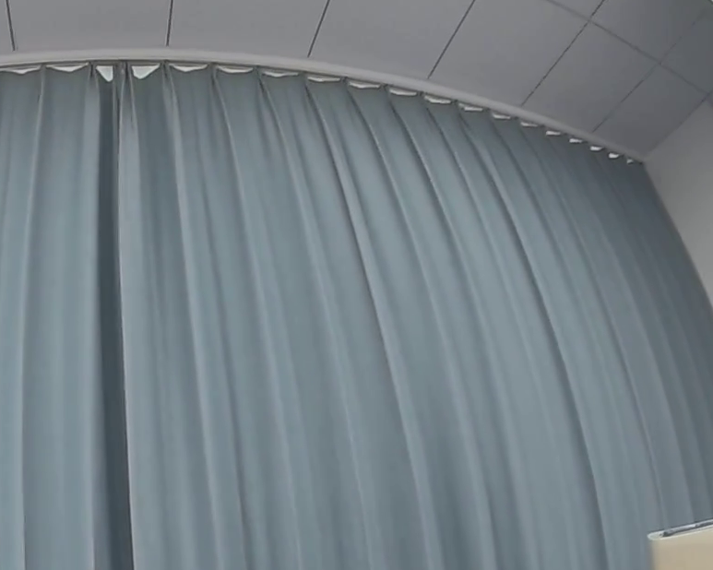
The Euclidean distance from the surface at 568,302 to the surface at 347,228 measures 1.00 meters.
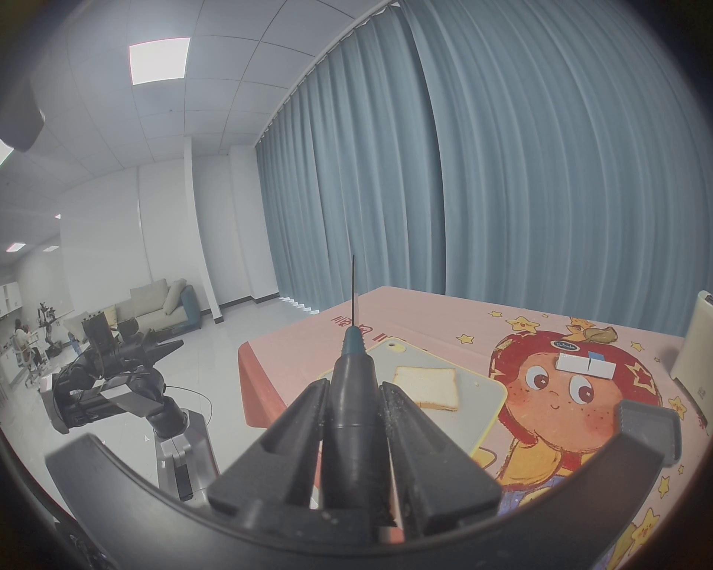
The Euclidean distance from the surface at 344,224 to the surface at 457,233 measures 1.00 meters.
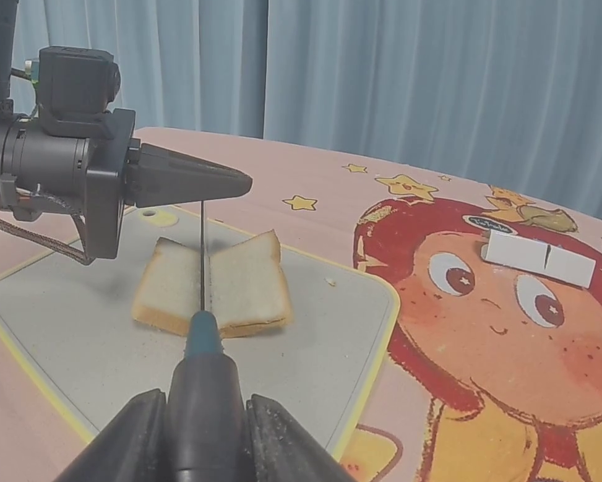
The Euclidean distance from the surface at 81,193 to the surface at 263,160 measures 0.35 meters.
